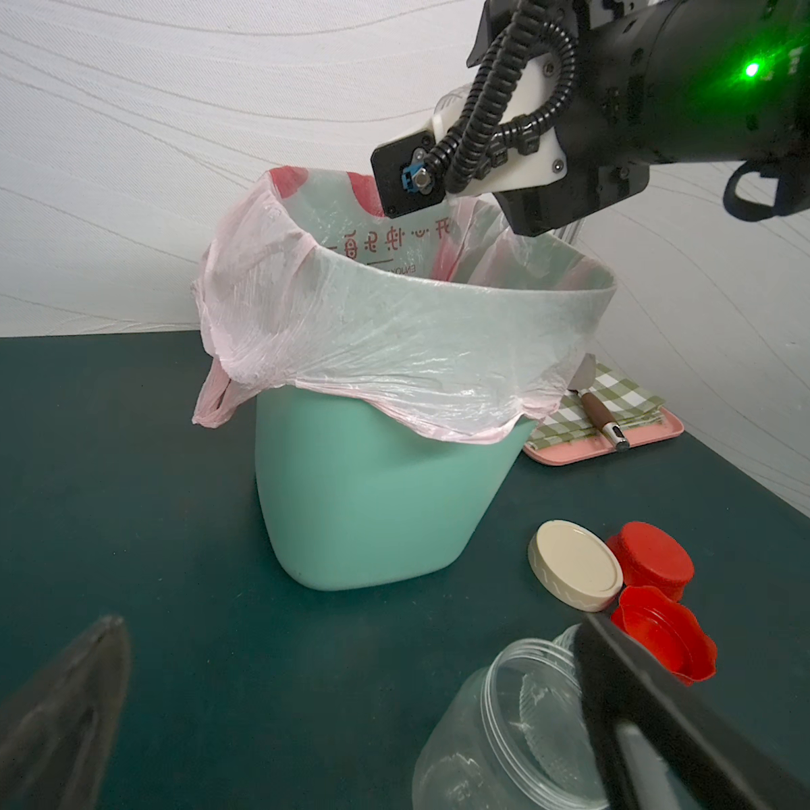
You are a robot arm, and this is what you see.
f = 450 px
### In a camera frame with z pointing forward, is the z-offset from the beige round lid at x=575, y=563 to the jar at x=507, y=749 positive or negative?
negative

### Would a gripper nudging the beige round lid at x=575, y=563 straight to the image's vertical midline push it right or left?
left

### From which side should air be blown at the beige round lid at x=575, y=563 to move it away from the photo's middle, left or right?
left

